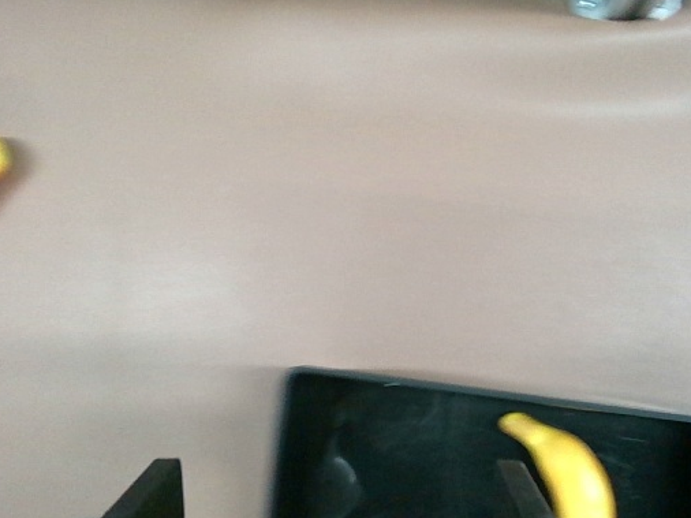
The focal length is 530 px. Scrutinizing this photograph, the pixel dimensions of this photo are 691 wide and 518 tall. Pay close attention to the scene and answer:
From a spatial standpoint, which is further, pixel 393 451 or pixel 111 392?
pixel 111 392

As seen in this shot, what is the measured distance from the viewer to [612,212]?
0.41 m

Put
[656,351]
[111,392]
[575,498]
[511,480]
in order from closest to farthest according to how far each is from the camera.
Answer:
[511,480]
[575,498]
[656,351]
[111,392]

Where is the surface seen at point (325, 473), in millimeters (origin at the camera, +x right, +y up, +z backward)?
(-16, -173, -419)

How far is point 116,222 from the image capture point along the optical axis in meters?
0.47

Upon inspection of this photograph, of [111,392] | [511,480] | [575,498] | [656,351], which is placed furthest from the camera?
[111,392]

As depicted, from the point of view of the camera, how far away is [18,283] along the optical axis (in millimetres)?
477

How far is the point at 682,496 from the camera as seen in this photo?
37.9 centimetres

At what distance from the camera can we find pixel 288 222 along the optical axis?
17.71 inches

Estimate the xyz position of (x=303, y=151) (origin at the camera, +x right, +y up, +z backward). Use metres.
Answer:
(-0.035, 0.091, -0.457)

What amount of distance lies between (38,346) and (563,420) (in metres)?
0.45

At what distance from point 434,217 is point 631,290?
16.6 centimetres

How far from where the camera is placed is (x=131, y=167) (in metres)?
0.48

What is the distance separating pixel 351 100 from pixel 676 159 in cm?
26.9

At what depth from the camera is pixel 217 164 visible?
46.6 centimetres

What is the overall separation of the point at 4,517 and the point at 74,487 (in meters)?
0.07

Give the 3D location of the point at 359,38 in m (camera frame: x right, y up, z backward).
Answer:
(0.013, 0.188, -0.464)

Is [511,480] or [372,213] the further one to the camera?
[372,213]

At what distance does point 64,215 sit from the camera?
0.48m

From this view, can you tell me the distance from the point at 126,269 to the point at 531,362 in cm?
34.9

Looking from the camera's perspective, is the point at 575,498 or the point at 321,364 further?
the point at 321,364

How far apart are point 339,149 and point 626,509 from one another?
36.6cm

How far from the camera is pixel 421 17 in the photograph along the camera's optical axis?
0.46 metres
